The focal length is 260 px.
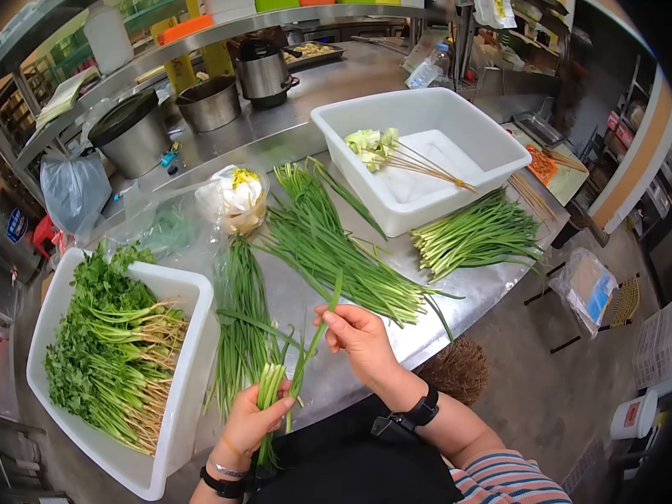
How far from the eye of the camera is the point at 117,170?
0.514 metres

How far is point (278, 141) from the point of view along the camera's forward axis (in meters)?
0.693

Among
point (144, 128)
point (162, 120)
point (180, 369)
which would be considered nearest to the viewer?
point (180, 369)

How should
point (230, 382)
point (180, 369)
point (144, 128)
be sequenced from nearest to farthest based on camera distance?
point (180, 369)
point (230, 382)
point (144, 128)

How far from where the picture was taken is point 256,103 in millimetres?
644

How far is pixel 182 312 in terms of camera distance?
1.359ft

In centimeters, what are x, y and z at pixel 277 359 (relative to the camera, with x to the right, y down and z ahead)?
(-10.1, 19.1, 42.3)

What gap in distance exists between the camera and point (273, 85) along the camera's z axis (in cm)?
59.1

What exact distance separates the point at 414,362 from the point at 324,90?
7.674 ft

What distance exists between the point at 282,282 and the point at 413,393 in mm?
325

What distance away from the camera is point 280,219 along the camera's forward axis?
23.25 inches

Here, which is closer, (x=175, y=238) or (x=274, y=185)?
(x=175, y=238)

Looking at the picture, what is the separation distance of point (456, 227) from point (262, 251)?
423 mm

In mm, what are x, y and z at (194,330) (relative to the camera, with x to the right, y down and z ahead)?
(-193, 109, 307)

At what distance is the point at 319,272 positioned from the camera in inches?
19.96

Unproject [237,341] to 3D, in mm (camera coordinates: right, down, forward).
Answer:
(-179, 167, 435)

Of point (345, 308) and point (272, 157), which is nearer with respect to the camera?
point (345, 308)

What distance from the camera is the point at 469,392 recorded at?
0.629 m

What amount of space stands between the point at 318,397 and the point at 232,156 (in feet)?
2.087

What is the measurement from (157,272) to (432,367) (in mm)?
721

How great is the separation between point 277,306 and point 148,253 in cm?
27.7

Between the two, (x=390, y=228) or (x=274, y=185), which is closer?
(x=390, y=228)

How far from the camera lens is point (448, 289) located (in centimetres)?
49.6
